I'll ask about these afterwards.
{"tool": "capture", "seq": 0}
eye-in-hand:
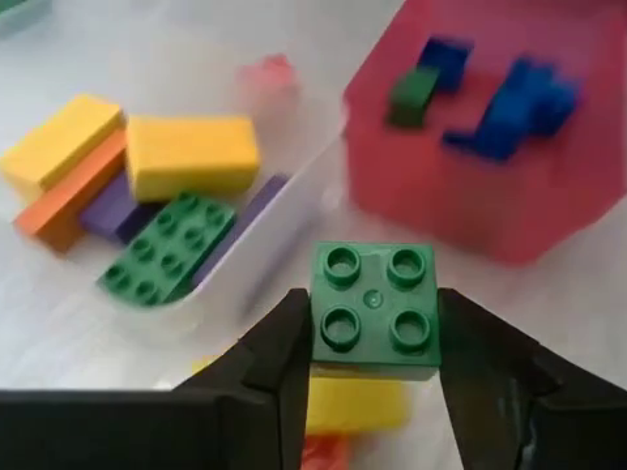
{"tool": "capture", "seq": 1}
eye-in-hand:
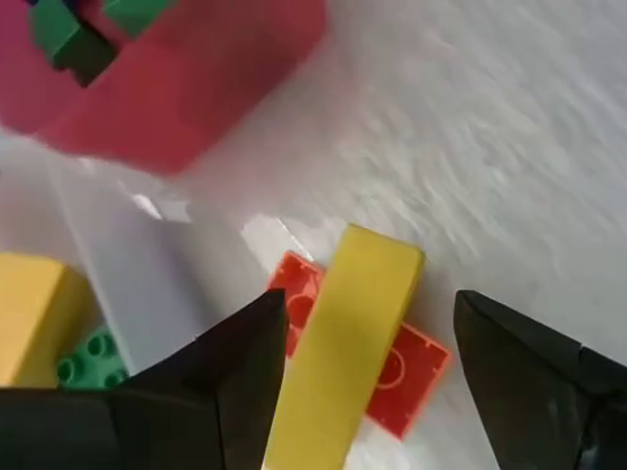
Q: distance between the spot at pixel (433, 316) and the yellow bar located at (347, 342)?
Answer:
~4.7 centimeters
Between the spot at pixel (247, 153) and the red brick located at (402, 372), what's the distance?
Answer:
Looks like 11.2 centimeters.
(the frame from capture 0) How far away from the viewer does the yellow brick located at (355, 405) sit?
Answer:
I'd estimate 15.1 centimeters.
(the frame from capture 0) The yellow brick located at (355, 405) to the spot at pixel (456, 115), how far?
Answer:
That's roughly 21.8 centimeters.
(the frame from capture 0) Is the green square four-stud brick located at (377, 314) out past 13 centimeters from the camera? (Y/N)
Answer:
N
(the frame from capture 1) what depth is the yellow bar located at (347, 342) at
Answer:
That's 11.8 centimeters.
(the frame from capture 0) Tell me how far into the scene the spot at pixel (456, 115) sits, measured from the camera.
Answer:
Depth: 29.1 centimeters.
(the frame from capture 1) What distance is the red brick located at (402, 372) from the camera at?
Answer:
Depth: 13.0 centimeters.
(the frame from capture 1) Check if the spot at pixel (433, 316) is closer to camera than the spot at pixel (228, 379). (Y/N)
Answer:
N
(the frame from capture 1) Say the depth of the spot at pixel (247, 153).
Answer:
Its depth is about 18.6 centimeters.
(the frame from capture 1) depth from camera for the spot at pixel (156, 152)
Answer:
17.3 centimeters or so.
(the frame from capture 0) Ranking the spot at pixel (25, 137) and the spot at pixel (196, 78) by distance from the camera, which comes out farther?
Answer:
The spot at pixel (196, 78), it's more distant.
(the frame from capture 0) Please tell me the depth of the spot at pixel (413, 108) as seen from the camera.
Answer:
I'd estimate 24.7 centimeters.
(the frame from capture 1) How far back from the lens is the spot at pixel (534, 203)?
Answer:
Approximately 14.9 centimeters.
